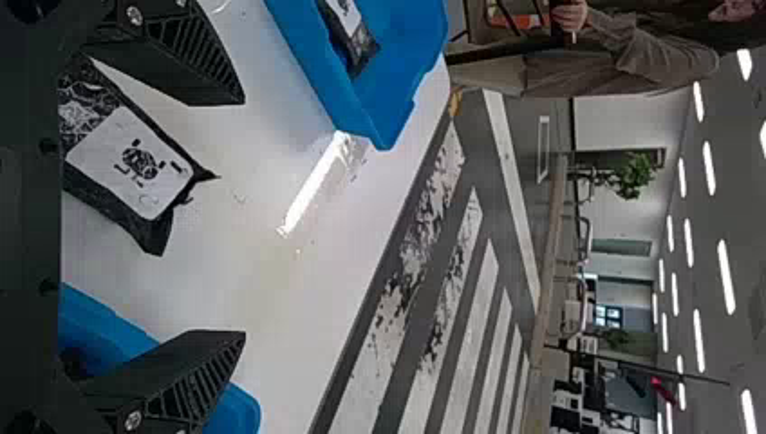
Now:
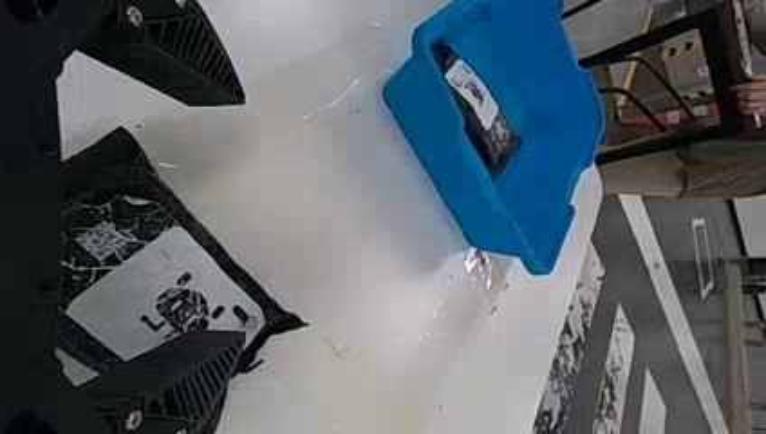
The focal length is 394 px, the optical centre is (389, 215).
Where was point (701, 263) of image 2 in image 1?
[541, 154]
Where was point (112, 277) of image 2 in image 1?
[89, 139]
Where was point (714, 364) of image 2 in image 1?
[538, 234]
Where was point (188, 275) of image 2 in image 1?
[138, 140]
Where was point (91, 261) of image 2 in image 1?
[72, 127]
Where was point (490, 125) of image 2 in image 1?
[353, 33]
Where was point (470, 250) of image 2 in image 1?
[336, 133]
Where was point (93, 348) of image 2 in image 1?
[85, 184]
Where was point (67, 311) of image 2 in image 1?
[66, 159]
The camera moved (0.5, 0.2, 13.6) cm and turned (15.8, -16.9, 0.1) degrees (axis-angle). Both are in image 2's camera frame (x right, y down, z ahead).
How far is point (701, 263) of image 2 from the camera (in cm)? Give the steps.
Match in image 1: (541, 154)
Lens distortion: small
Corrected for the turn = (541, 154) rotated by (-15.8, 16.9, -0.1) degrees = (696, 263)
Disparity in x = 696 - 701 = -5 px, too small to triangulate
Estimated depth ≈ 548.1 cm
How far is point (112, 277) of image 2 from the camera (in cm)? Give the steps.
Match in image 1: (89, 139)
Lens distortion: small
Corrected for the turn = (89, 139) rotated by (-15.8, 16.9, -0.1) degrees = (245, 253)
Disparity in x = 245 - 112 = 133 px
Pixels from centre = 245 - 389 = -144 px
Depth = (focal length × move right - pixels from centre × move ahead) / disparity = (394 × 0.5 - (-144) × 13.6) / 133 = (197 - (-1958.4)) / 133 = 2155.4 / 133 = 16.2 cm
